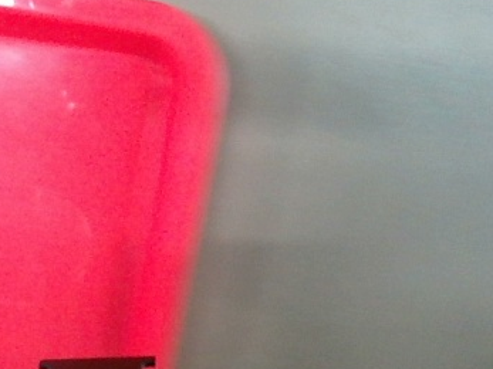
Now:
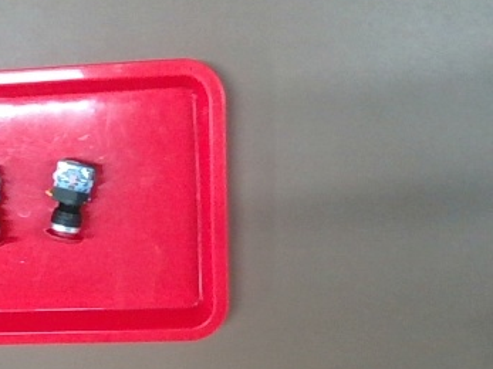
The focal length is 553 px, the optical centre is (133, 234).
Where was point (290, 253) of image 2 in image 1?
[270, 358]
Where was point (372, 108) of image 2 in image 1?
[455, 154]
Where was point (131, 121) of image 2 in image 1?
[39, 99]
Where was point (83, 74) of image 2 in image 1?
out of view
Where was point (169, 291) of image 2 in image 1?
out of view
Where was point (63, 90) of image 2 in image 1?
out of view
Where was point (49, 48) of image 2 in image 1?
out of view
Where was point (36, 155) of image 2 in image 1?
out of view
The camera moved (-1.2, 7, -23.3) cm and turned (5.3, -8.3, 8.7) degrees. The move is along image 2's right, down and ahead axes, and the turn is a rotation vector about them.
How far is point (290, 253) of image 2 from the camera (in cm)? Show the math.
In image 1: (270, 358)
Lens distortion: small
With the camera's turn undone = (270, 358) rotated by (-5.3, 8.3, -8.7) degrees = (386, 390)
Disparity in y = 390 - 253 = 137 px
Pixels from centre = 390 - 234 = 156 px
Depth = (focal length × move down - pixels from centre × move ahead) / disparity = (553 × 7 - 156 × (-23.3)) / 137 = (3871 - (-3634.8)) / 137 = 7505.8 / 137 = 54.8 cm
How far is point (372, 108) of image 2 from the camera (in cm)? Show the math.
In image 1: (455, 154)
Lens distortion: small
With the camera's turn undone = (455, 154) rotated by (-5.3, 8.3, -8.7) degrees = (553, 142)
Disparity in x = 553 - 372 = 181 px
Pixels from centre = 553 - 133 = 420 px
Depth = (focal length × move right - pixels from centre × move ahead) / disparity = (553 × (-1.2) - 420 × (-23.3)) / 181 = (-663.6 - (-9786)) / 181 = 9122.4 / 181 = 50.4 cm
